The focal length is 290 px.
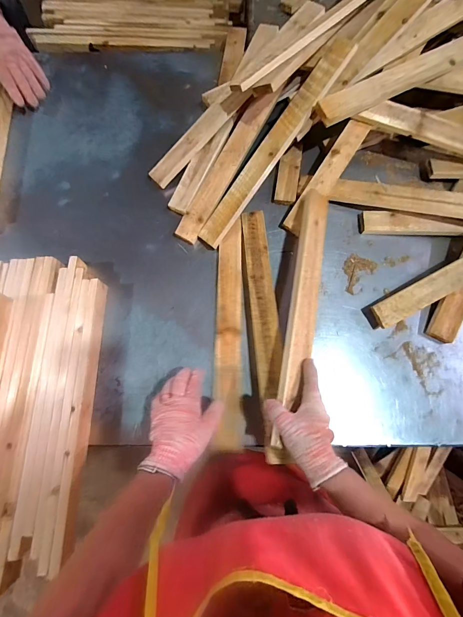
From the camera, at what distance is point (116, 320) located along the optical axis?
0.617 m

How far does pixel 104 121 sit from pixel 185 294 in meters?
0.523

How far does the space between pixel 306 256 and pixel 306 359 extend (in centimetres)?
20.1

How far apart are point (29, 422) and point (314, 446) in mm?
496

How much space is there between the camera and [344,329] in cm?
61.7

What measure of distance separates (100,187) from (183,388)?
0.528 m

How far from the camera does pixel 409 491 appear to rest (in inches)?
45.21

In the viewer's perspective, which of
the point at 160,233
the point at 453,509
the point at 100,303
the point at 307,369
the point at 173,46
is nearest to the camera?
the point at 307,369

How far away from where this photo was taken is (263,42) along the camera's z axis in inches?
27.26

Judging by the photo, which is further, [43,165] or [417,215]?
[43,165]

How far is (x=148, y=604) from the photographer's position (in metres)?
0.209

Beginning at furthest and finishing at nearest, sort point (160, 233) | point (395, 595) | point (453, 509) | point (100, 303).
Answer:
point (453, 509) > point (160, 233) > point (100, 303) > point (395, 595)

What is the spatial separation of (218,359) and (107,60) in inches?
34.68

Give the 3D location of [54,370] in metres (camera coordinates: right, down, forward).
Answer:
(-0.332, 0.117, 0.545)

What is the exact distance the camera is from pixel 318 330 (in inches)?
24.57

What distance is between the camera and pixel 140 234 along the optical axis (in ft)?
2.198

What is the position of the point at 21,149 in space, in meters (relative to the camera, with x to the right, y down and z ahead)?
(-0.530, -0.402, 0.735)

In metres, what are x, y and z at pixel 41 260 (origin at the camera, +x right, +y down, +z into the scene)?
(-0.393, -0.099, 0.602)

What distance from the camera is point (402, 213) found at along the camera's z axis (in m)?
0.660

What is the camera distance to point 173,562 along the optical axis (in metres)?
0.242

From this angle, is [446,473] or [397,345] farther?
[446,473]

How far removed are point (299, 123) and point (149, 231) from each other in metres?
0.400

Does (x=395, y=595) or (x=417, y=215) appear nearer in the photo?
(x=395, y=595)
